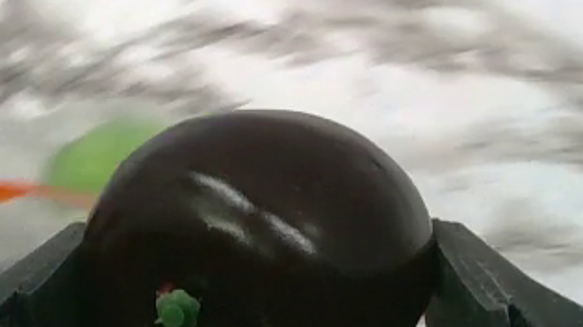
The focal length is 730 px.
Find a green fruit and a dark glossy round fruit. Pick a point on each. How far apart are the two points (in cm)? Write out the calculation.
Green fruit: pixel (84, 164), depth ~ 35.3 cm
Dark glossy round fruit: pixel (259, 262), depth ~ 11.5 cm
Difference across the image ~ 9.7 cm
Depth difference = 35.3 - 11.5 = 23.8 cm
Straight-line distance = sqrt(difference across the image**2 + depth difference**2) = sqrt(9.7**2 + 23.8**2) = 25.7 cm
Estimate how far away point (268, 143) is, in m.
0.126
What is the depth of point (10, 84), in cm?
47.1
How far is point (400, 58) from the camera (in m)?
0.424
